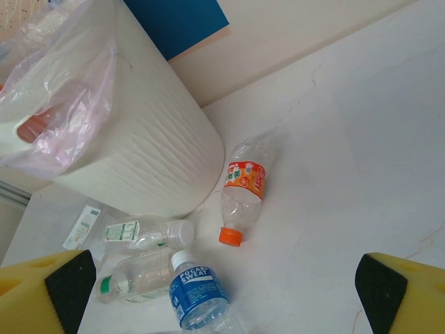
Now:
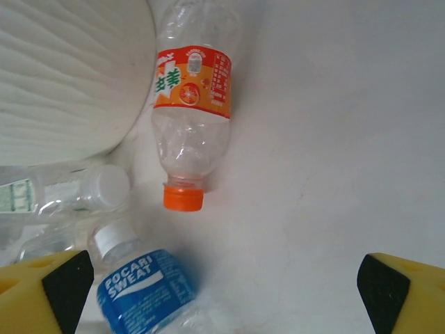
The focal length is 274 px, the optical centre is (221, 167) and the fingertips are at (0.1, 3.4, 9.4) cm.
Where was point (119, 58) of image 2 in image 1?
[206, 164]
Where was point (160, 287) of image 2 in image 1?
[211, 283]
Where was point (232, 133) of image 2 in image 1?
[262, 210]
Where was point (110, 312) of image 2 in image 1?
[179, 292]
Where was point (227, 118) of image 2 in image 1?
[260, 199]
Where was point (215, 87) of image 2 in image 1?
[256, 181]
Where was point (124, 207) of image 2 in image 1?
[189, 249]
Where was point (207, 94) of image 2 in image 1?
[252, 183]
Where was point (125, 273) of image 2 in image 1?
[192, 271]
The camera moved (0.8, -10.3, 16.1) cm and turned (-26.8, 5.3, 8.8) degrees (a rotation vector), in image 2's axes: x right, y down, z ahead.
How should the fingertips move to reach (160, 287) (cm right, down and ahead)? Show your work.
Match in image 1: (211, 283)
Lens distortion: small
Without the rotation = (211, 283) rotated by (26.8, -5.3, -8.8) degrees = (194, 151)
Shift in y = 151 - 287 = -136 px
Pixels from centre = 151 - 167 = -16 px
Depth = (focal length * move down - pixels from centre * move ahead) / shift = (274 * (-10.3) - (-16) * 16.1) / (-136) = (-2822.2 - (-257.6)) / (-136) = -2564.6 / (-136) = 18.9 cm
Right of the camera = (x - centre x) * depth / focal length = (160 - 221) * 18.9 / 274 = -4.2 cm
Down from the camera = (y - centre y) * depth / focal length = (287 - 167) * 18.9 / 274 = 8.3 cm
Offset = (right, down, depth) - fingertips = (-4.2, 8.3, 18.9) - (0.1, 3.4, 9.4) = (-4.3, 4.9, 9.5) cm
Between the fingers? no
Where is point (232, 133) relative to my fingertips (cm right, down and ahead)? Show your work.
Match in image 1: (262, 210)
Lens distortion: small
Without the rotation = (262, 210) rotated by (26.8, -5.3, -8.8) degrees = (233, 74)
Shift in y = 74 - 133 = -59 px
Pixels from centre = 74 - 167 = -93 px
Depth = (focal length * move down - pixels from centre * move ahead) / shift = (274 * (-10.3) - (-93) * 16.1) / (-59) = (-2822.2 - (-1497.3)) / (-59) = -1324.9 / (-59) = 22.5 cm
Right of the camera = (x - centre x) * depth / focal length = (232 - 221) * 22.5 / 274 = 0.9 cm
Down from the camera = (y - centre y) * depth / focal length = (133 - 167) * 22.5 / 274 = -2.8 cm
Offset = (right, down, depth) - fingertips = (0.9, -2.8, 22.5) - (0.1, 3.4, 9.4) = (0.8, -6.2, 13.1) cm
Between the fingers? no
